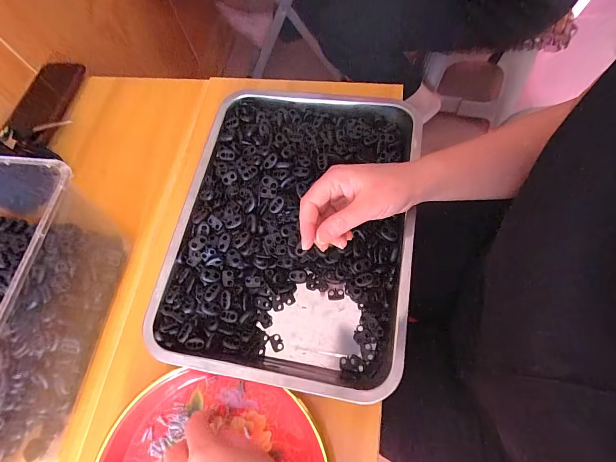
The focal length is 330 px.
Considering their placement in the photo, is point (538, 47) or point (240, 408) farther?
point (538, 47)

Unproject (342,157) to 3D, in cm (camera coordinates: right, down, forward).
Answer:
(4.3, -9.0, 40.4)

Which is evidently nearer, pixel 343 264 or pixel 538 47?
pixel 343 264

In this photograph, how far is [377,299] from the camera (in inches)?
13.98

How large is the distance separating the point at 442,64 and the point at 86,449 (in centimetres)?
115.5

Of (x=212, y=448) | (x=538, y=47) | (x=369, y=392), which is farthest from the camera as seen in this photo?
(x=538, y=47)

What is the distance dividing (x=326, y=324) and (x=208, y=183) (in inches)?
8.67

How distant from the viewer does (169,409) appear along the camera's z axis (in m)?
0.346

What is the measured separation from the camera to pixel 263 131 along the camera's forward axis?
1.397 ft

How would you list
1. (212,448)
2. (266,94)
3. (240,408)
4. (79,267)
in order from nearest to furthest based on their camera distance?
(212,448) → (240,408) → (79,267) → (266,94)

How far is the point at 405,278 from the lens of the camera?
1.118 ft

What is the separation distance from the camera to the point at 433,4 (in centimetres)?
83.8

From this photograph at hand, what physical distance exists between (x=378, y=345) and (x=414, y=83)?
928 millimetres

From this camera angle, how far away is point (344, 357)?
0.348 metres

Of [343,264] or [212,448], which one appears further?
[343,264]

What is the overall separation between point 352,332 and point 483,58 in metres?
0.984

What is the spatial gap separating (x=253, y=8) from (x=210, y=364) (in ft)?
4.166

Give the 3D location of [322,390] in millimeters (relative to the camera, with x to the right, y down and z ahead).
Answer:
(13, 146, 303)

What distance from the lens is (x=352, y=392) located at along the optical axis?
0.301 metres

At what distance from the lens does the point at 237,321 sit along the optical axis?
14.08 inches

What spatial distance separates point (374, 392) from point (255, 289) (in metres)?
0.163

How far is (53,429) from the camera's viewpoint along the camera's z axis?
0.360 metres

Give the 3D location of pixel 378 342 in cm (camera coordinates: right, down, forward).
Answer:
(7.4, 11.7, 34.5)
